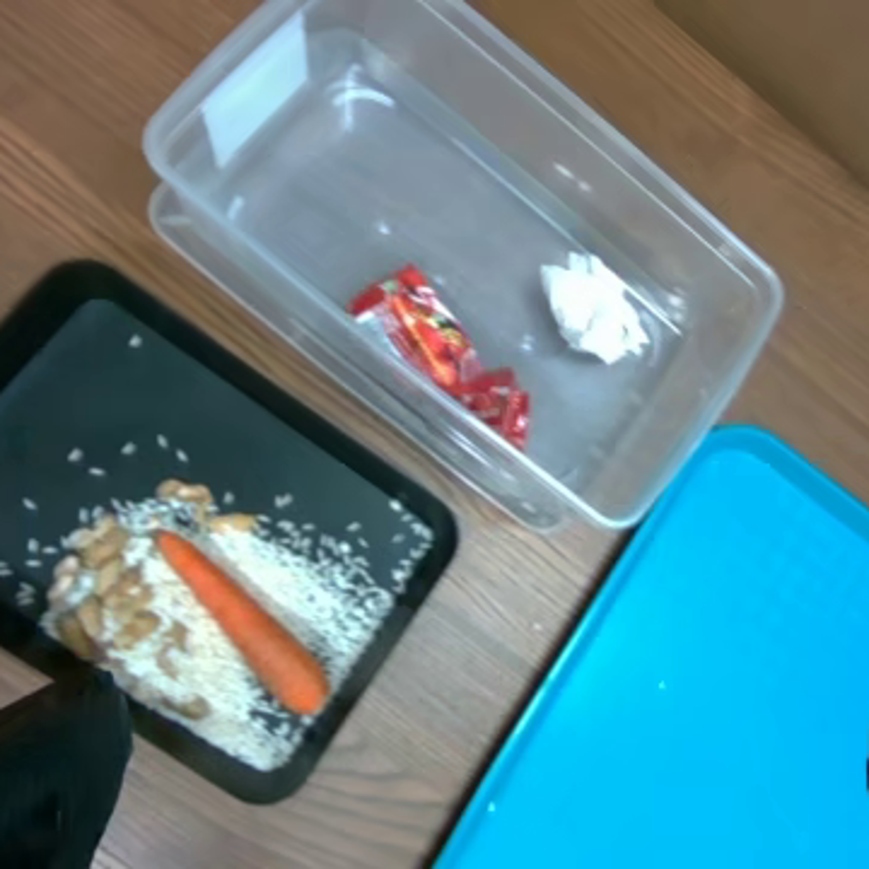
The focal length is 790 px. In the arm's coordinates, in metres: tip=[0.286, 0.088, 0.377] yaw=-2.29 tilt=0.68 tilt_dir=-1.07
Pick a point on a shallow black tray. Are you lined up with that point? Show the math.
Shallow black tray: pixel (95, 375)
Going straight down, the gripper lands at: (325, 604)
Gap right in the image ≈ -0.135 m
Gap up in the image ≈ 0.128 m
Image right, in the arm's axes = (cos(yaw), sin(yaw)) = (cos(-2.29), sin(-2.29)) = (-0.659, -0.752)
Image up, in the arm's axes = (-sin(yaw), cos(yaw)) = (0.752, -0.659)
Move = gap right · image right + gap up · image up = -0.135 · (-0.659, -0.752) + 0.128 · (0.752, -0.659) = (0.185, 0.017) m
New position = tip + move = (0.286, 0.088) + (0.185, 0.017) = (0.471, 0.105) m
Distance to move = √(0.185² + 0.017²) = 0.186 m
Lined up (within 0.02 m)? 0.186 ≥ 0.02, so no
